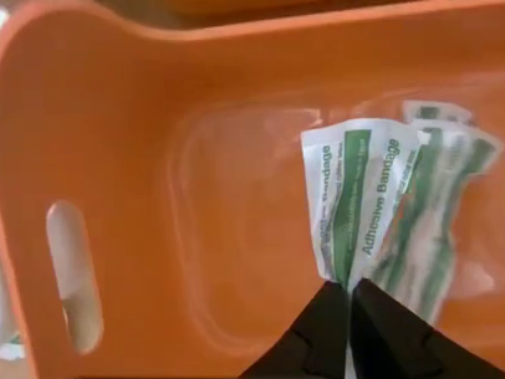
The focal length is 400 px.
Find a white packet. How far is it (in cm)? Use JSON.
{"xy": [418, 109], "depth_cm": 15.3}
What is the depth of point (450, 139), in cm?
14.2
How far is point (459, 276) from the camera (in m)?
0.168
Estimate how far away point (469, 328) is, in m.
0.172
